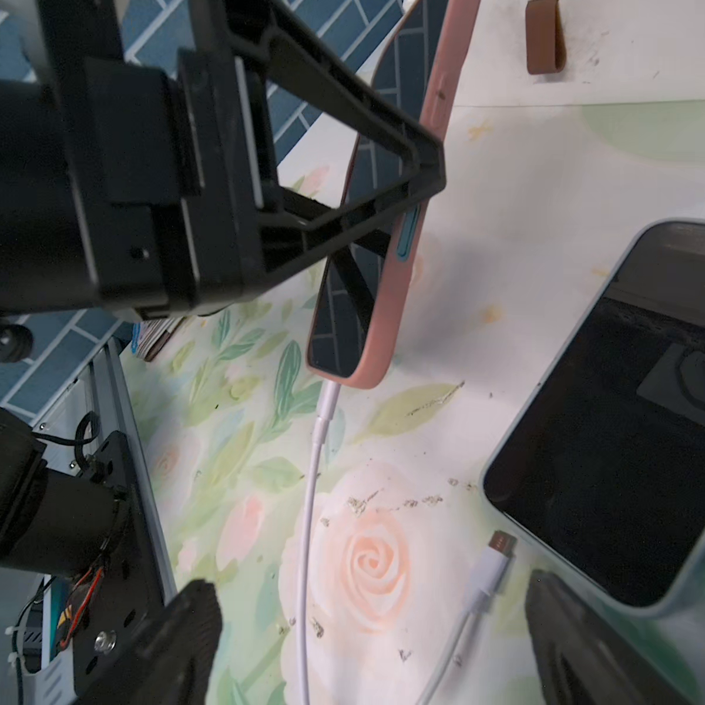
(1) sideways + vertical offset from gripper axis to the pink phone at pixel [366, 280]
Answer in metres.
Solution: 0.001 to the right, 0.044 up
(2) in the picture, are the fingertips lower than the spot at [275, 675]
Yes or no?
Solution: No
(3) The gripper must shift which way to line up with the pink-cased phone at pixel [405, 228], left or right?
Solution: right
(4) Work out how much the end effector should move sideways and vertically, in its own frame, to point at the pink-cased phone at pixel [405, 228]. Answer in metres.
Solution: 0.016 to the right, 0.064 up
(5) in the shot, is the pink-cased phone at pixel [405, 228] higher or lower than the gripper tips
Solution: Higher
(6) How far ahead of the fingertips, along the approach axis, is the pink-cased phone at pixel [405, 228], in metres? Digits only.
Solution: 0.095
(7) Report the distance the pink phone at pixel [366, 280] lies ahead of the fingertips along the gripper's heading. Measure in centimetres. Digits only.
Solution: 9.9
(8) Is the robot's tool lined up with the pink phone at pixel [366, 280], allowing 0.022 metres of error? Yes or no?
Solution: No
